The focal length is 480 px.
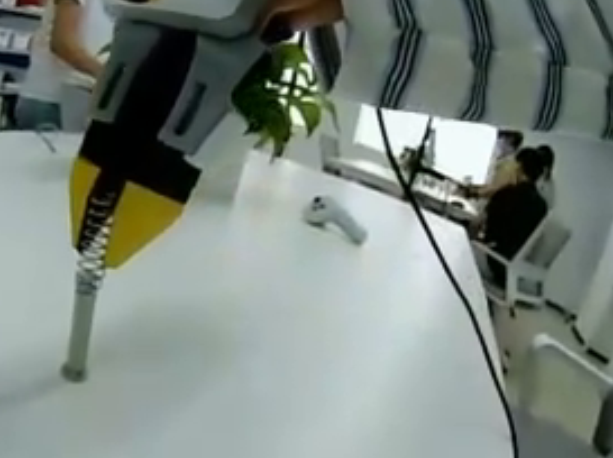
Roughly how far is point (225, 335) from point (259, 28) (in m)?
0.23

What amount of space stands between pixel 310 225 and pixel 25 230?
0.51 m

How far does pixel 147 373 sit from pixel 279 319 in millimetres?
161

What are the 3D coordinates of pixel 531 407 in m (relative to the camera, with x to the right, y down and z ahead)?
(0.658, 0.436, 1.160)

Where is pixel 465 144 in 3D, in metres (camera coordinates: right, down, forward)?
(1.640, -0.876, 4.585)

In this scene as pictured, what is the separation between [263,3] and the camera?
19.9 cm

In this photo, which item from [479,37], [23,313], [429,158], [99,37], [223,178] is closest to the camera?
[479,37]

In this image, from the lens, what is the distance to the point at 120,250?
0.701ft

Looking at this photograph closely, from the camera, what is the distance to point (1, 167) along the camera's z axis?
0.68 m

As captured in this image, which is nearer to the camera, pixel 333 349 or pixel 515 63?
pixel 515 63

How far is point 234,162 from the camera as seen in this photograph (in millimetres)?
821

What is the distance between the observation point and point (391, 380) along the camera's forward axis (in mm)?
370

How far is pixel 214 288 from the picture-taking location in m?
0.43

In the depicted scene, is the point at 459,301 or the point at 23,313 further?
the point at 459,301

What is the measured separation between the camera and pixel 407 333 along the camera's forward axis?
1.605ft

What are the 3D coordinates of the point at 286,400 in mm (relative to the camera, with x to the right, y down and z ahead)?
(-10, 109, 292)

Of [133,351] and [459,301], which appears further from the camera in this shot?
[459,301]

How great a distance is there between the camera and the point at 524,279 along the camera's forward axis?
255.5 cm

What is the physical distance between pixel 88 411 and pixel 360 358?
0.24m

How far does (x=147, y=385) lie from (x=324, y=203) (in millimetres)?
633

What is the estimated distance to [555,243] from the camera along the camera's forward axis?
2702 mm

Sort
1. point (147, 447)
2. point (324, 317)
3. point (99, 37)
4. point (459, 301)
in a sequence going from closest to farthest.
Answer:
point (147, 447)
point (324, 317)
point (459, 301)
point (99, 37)

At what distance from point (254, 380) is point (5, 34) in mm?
6146
